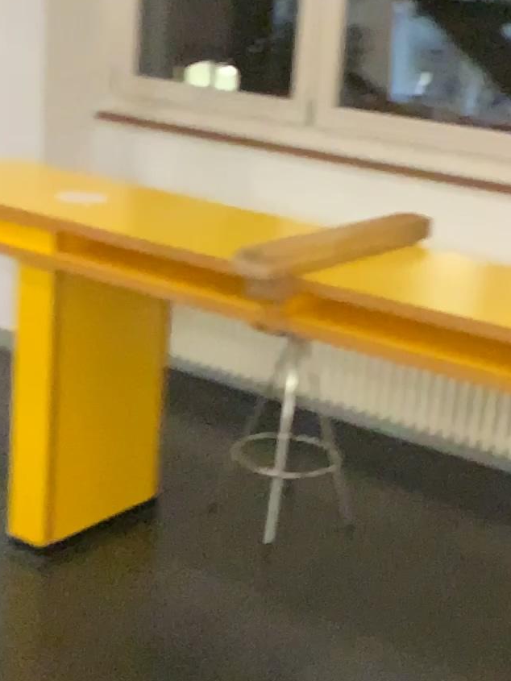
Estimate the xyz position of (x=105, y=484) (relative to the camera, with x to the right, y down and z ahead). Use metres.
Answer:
(-0.39, 0.38, 3.34)

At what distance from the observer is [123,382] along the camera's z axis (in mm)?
3323

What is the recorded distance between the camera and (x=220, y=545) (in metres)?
3.35

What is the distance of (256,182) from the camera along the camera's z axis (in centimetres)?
443

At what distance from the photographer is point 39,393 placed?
3107mm

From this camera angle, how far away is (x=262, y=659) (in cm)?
282

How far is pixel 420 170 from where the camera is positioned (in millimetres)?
4062

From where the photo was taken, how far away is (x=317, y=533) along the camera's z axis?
11.4ft

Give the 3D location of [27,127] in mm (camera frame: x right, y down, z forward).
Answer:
(-831, -773, 4627)

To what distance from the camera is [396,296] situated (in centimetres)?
257

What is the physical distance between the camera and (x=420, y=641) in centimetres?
294
